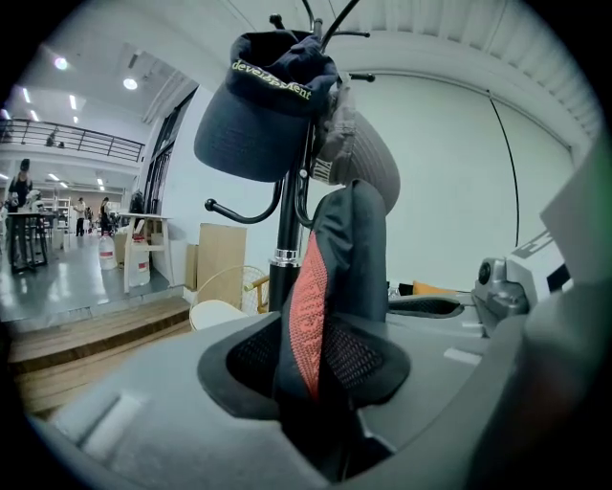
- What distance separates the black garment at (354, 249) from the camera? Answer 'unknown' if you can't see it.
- about 0.098 m
